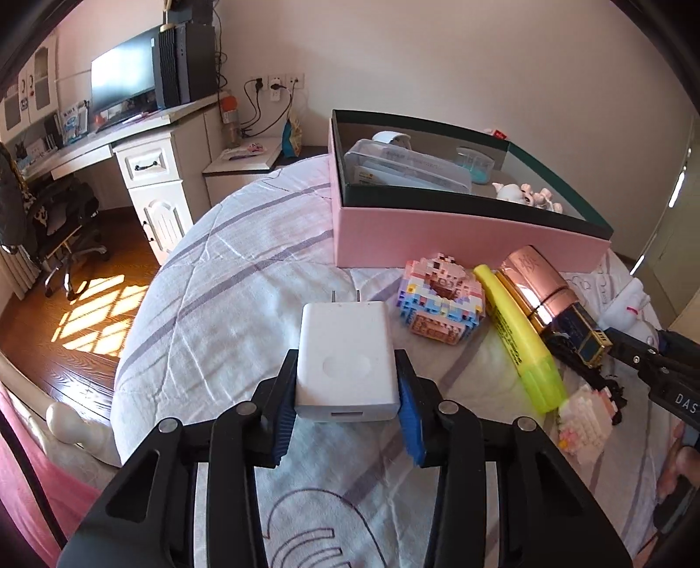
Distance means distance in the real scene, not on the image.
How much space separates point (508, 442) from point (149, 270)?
1496mm

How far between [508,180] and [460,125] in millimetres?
1085

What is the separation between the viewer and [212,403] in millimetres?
106

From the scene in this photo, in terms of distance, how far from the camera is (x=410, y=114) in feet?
3.577

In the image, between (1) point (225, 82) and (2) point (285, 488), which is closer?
(2) point (285, 488)

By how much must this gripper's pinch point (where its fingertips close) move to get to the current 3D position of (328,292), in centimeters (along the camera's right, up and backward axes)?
(-0.9, 3.2, -2.9)

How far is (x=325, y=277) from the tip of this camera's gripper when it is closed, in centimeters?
5.6

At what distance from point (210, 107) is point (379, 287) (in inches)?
47.05

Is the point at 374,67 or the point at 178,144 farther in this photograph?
the point at 374,67

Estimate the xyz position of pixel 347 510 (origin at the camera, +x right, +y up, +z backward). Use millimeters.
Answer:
(1, -88, -80)

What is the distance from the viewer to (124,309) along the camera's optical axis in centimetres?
94.8

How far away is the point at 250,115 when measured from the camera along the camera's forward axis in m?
1.061

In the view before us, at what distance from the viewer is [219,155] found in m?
1.002

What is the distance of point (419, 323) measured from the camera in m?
0.137

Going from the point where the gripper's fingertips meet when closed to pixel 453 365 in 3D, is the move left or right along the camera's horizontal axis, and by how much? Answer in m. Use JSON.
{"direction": "right", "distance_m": 0.058}

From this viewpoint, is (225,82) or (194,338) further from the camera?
(225,82)

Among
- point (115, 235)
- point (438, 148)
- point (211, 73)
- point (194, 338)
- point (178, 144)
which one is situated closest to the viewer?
point (194, 338)

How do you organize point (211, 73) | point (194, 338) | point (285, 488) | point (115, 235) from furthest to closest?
point (115, 235) > point (211, 73) > point (194, 338) > point (285, 488)

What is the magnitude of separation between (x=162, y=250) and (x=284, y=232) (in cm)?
115.7

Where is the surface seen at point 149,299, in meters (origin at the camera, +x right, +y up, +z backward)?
(-0.129, -0.008, -0.145)

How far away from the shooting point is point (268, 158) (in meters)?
0.966

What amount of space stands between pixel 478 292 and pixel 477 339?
28mm

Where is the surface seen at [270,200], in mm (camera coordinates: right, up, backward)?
(-66, 78, -225)

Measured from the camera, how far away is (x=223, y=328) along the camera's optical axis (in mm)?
134

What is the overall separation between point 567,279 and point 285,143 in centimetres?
115.2

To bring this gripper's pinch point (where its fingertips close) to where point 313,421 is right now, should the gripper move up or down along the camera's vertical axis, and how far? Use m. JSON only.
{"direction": "down", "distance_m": 0.020}

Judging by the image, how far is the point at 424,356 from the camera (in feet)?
0.441
